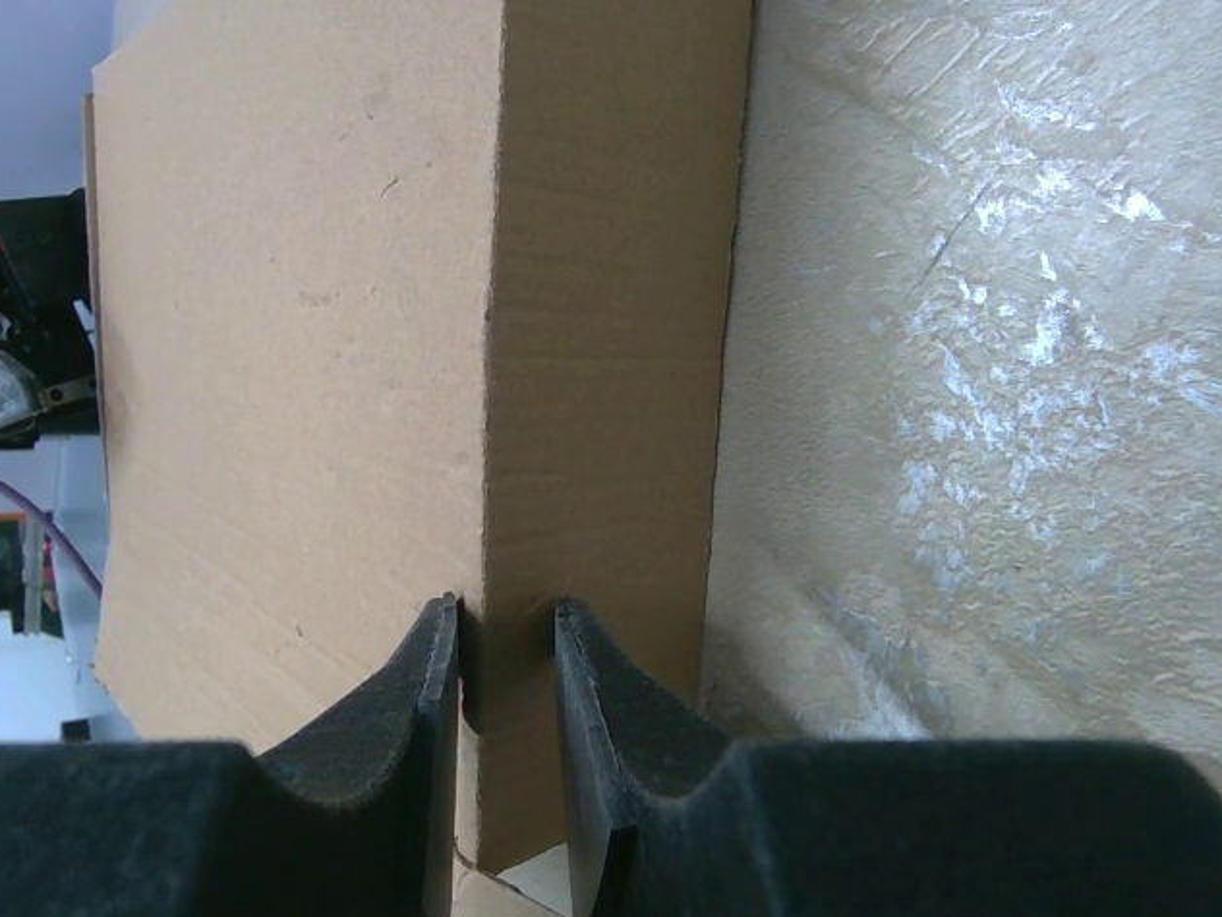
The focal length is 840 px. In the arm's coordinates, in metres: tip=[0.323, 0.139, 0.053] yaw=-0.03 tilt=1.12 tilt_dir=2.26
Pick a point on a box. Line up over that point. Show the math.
Box: pixel (412, 192)
Spot straight below the gripper: (517, 624)
Gap right in the image ≈ -0.017 m
Gap up in the image ≈ 0.077 m
Image right, in the arm's axes = (cos(yaw), sin(yaw)) = (cos(-0.03), sin(-0.03)) = (1.000, -0.030)
Image up, in the arm's axes = (-sin(yaw), cos(yaw)) = (0.030, 1.000)
Move = gap right * image right + gap up * image up = -0.017 * (1.000, -0.030) + 0.077 * (0.030, 1.000) = (-0.015, 0.078) m
Goal = tip + move = (0.323, 0.139) + (-0.015, 0.078) = (0.308, 0.217) m
Distance to move = sqrt((-0.015)^2 + 0.078^2) = 0.079 m
Lined up before the move (within 0.02 m)? 0.079 >= 0.02, so no
